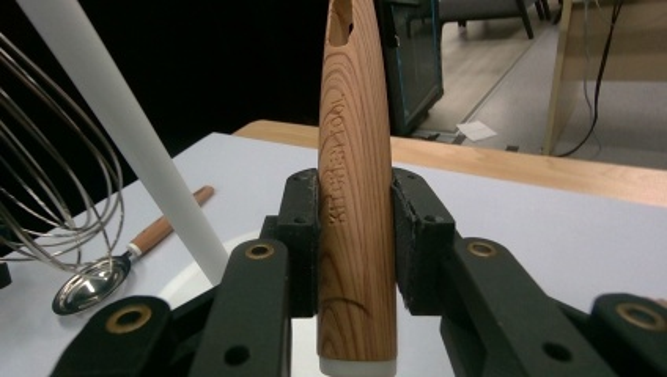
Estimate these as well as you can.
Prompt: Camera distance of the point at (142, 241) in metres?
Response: 0.366 m

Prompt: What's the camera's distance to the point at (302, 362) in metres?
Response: 0.220 m

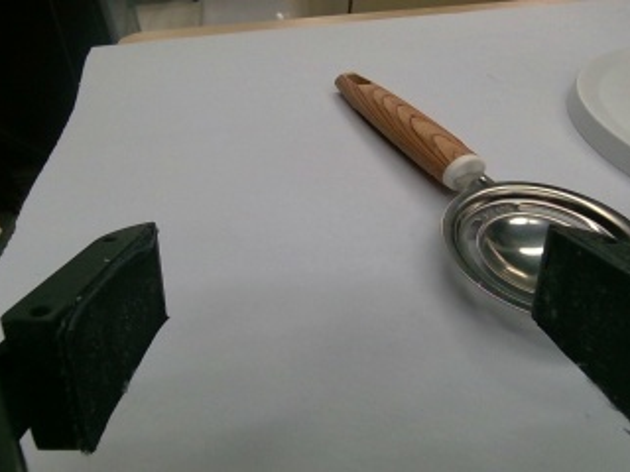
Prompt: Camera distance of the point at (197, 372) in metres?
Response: 0.136 m

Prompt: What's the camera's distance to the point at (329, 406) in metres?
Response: 0.128 m

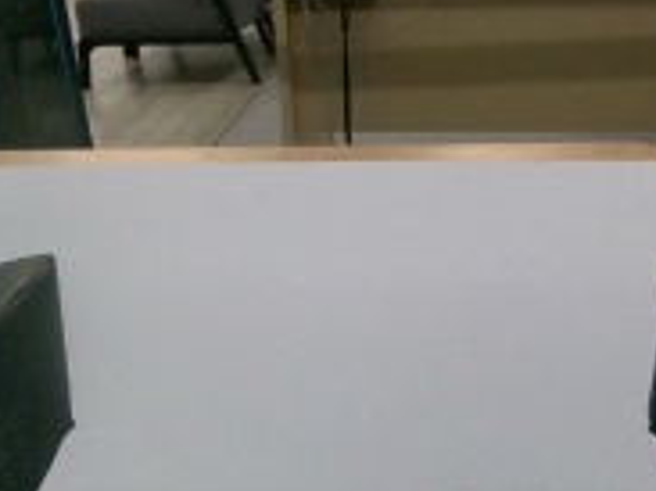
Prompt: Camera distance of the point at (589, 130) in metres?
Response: 1.511 m

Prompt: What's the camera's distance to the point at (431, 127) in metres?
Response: 1.540 m

